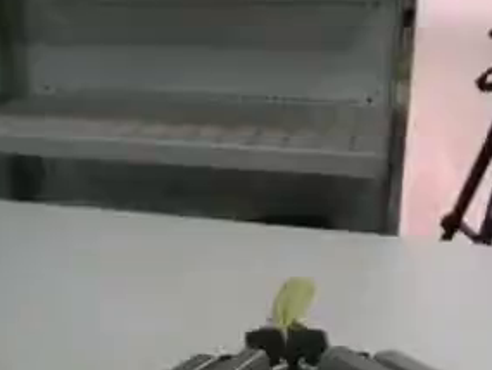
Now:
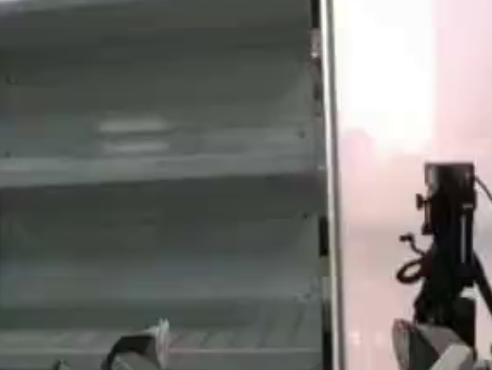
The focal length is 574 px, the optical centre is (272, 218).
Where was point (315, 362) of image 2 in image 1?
[376, 169]
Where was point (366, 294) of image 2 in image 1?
[440, 99]
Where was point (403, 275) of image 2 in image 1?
[484, 81]
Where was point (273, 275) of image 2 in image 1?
[333, 74]
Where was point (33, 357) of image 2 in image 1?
[74, 144]
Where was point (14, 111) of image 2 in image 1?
out of view
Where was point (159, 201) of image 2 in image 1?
out of view
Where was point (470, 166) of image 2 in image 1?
out of view
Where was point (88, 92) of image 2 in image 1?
out of view
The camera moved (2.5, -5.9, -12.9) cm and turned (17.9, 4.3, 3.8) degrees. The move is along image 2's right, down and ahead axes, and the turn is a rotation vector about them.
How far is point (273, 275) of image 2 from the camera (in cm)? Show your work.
In image 1: (333, 74)
Lens distortion: small
With the camera's turn undone = (333, 74) rotated by (-17.9, -4.3, -3.8) degrees = (285, 254)
Parallax in y = 254 − 275 = -21 px
Pixels from centre = 254 − 218 = 36 px
Depth = (focal length × move down − pixels from centre × move ahead) ÷ parallax = (574 × (-5.9) − 36 × (-12.9)) ÷ (-21) = (-3386.6 − (-464.4)) ÷ (-21) = -2922.2 ÷ (-21) = 139.2 cm
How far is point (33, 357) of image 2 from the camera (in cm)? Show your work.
In image 1: (74, 144)
Lens distortion: small
With the camera's turn undone = (74, 144) rotated by (-17.9, -4.3, -3.8) degrees = (23, 341)
Parallax in y = 341 − 357 = -16 px
Pixels from centre = 341 − 218 = 123 px
Depth = (focal length × move down − pixels from centre × move ahead) ÷ parallax = (574 × (-5.9) − 123 × (-12.9)) ÷ (-16) = (-3386.6 − (-1586.7)) ÷ (-16) = -1799.9 ÷ (-16) = 112.5 cm
